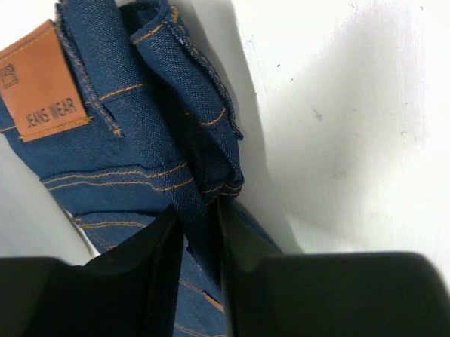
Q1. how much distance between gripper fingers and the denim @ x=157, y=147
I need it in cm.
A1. Approx. 4.4 cm.

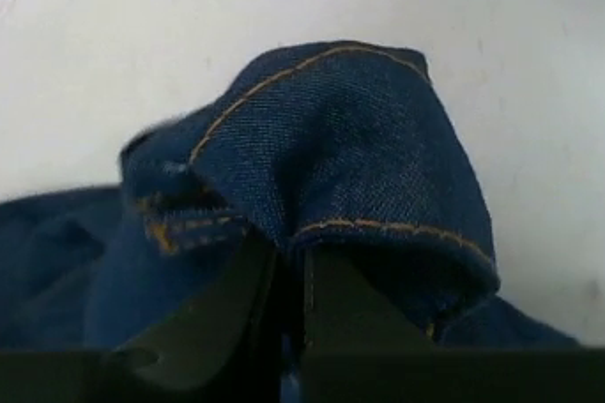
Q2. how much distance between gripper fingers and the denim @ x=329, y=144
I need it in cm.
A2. Approx. 2.4 cm.

